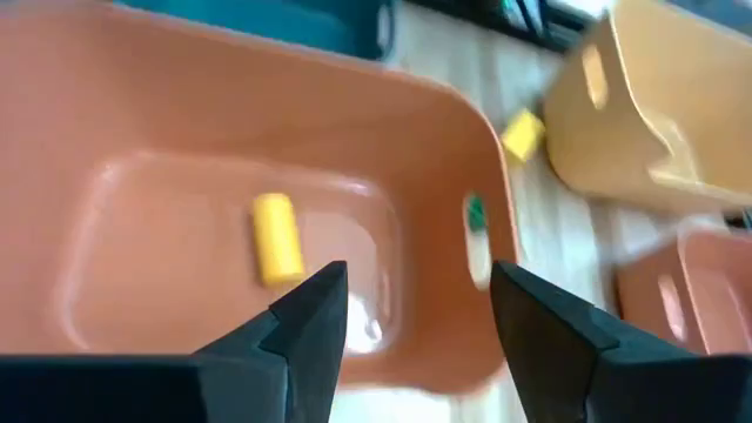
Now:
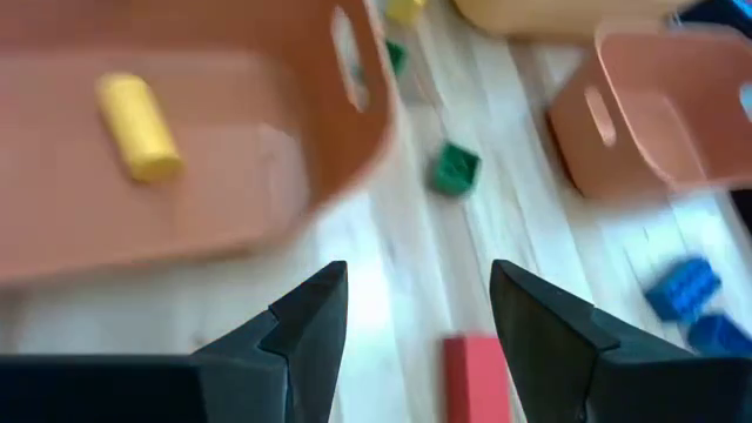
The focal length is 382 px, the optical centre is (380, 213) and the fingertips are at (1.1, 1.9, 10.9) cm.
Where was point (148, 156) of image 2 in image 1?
[283, 276]
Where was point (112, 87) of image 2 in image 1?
[266, 206]
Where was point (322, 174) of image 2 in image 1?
[415, 322]
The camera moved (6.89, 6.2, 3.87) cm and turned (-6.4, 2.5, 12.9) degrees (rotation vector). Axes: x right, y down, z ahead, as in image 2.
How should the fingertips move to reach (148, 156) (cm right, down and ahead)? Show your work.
In image 1: (283, 276)
Lens distortion: small
With the camera's turn undone = (283, 276) rotated by (6.4, -2.5, -12.9) degrees = (279, 255)
Shift in x = 279 - 148 = 131 px
Pixels from centre = 279 - 380 = -101 px
Depth = (focal length · move right - pixels from centre · move ahead) / shift = (382 · 6.89 - (-101) · 3.87) / 131 = (2631.98 - (-390.87)) / 131 = 3022.85 / 131 = 23.1 cm
Right of the camera ≈ -14.2 cm
Down from the camera ≈ -3.5 cm
From the fingertips = (right, down, depth) - fingertips = (-14.2, -3.5, 23.1) - (1.1, 1.9, 10.9) = (-15.3, -5.4, 12.2) cm
Between the fingers? no
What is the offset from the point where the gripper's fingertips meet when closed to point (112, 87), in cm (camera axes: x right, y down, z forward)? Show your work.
In image 1: (266, 206)
Lens distortion: small
With the camera's turn undone = (266, 206) rotated by (6.4, -2.5, -12.9) degrees = (244, 191)
Shift in x = 244 - 112 = 132 px
Pixels from centre = 244 - 380 = -136 px
Depth = (focal length · move right - pixels from centre · move ahead) / shift = (382 · 6.89 - (-136) · 3.87) / 132 = (2631.98 - (-526.32)) / 132 = 3158.3 / 132 = 23.9 cm
Right of the camera ≈ -17.1 cm
Down from the camera ≈ -8.0 cm
From the fingertips = (right, down, depth) - fingertips = (-17.1, -8.0, 23.9) - (1.1, 1.9, 10.9) = (-18.2, -9.9, 13.0) cm
Between the fingers? no
